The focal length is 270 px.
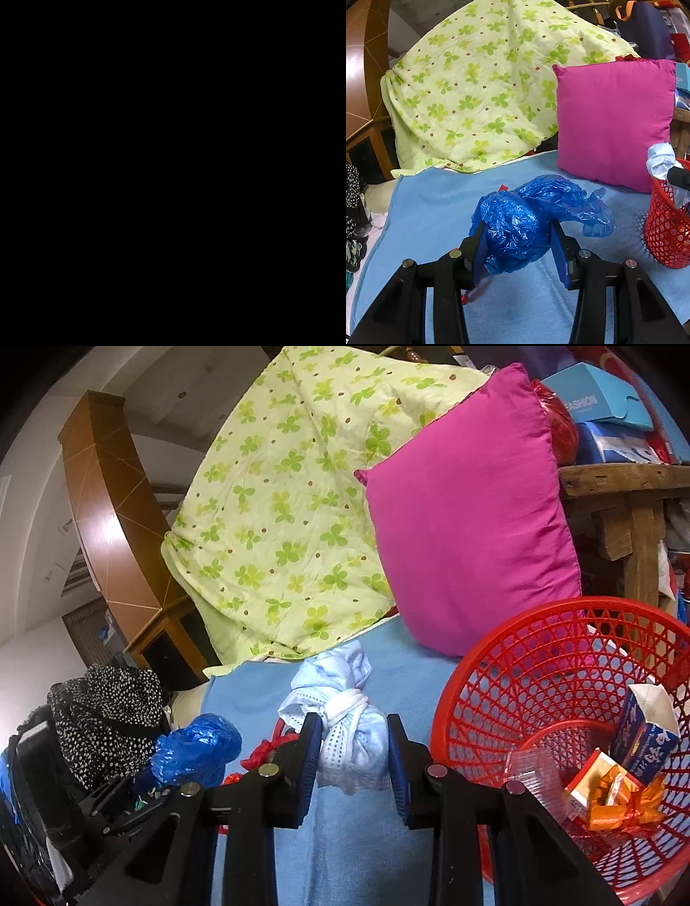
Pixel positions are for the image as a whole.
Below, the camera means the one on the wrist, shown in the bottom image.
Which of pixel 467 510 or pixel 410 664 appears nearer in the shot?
pixel 467 510

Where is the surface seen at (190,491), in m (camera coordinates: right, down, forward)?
(-0.782, -0.779, 0.959)

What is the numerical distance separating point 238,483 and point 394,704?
1121mm

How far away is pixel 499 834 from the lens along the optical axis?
53mm

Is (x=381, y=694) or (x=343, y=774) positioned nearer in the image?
(x=343, y=774)

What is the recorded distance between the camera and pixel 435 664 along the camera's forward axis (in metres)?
0.45

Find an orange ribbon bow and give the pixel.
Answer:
[613,798]

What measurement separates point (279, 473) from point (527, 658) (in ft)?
3.65

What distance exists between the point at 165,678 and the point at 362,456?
1.34 meters

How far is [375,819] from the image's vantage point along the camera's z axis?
0.841 ft

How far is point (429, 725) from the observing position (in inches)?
13.62

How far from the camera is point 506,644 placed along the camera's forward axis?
8.06 inches

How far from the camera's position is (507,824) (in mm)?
50

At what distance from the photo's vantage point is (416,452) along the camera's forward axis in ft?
0.92

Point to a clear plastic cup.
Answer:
[535,772]

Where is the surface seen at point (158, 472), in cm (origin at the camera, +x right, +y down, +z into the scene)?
(-240.5, -223.3, 210.5)

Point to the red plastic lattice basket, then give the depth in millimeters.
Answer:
(497,691), 212 millimeters

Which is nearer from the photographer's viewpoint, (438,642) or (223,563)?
(438,642)

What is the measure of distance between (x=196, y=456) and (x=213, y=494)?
2811 mm

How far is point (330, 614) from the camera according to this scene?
93.5 centimetres
